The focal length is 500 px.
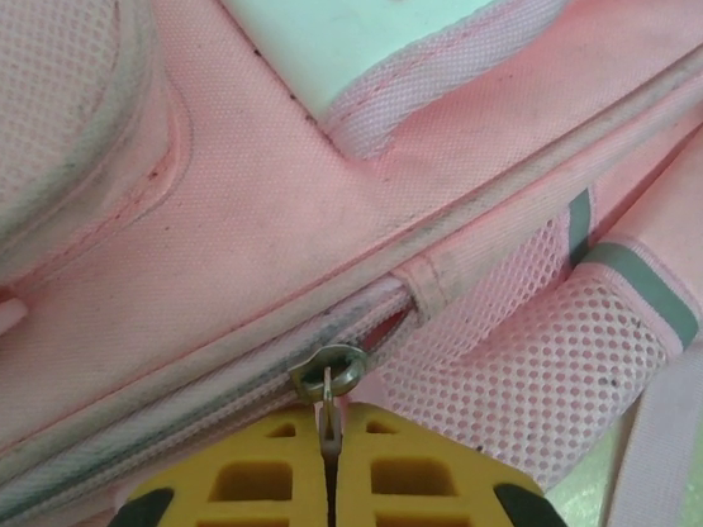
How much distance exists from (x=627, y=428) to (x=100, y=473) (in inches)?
6.97

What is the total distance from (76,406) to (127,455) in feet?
0.041

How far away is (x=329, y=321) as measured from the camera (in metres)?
0.093

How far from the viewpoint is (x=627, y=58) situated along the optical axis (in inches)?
4.95

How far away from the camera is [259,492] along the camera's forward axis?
0.242 feet

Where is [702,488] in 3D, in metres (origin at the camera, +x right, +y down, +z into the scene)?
(0.126, 0.081, 0.186)

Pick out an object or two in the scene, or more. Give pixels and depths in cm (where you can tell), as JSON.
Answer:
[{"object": "pink backpack", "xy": [305, 226], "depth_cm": 9.4}, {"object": "pink mesh side pocket", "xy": [521, 365]}]

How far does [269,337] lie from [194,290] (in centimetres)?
1.6

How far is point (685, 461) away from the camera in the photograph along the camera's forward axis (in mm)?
187

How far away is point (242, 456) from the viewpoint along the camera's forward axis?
7.3cm

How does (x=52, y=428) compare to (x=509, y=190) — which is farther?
(x=509, y=190)

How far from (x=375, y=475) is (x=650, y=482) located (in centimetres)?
15.9

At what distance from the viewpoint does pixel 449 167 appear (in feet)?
0.340

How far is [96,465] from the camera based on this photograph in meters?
0.085

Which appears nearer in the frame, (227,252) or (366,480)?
(366,480)

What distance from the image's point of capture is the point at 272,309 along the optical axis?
0.089 meters

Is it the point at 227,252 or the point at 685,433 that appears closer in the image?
the point at 227,252

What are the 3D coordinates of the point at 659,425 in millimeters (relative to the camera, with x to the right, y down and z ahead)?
(112, 59, 187)
